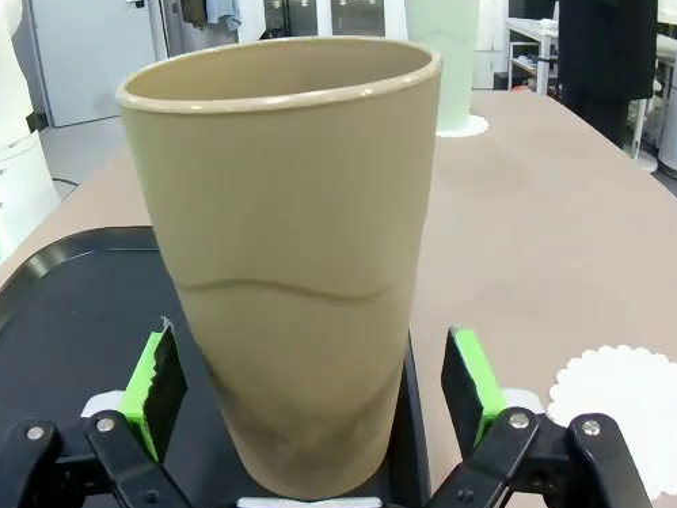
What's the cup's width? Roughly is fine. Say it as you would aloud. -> Seven centimetres
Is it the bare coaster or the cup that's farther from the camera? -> The bare coaster
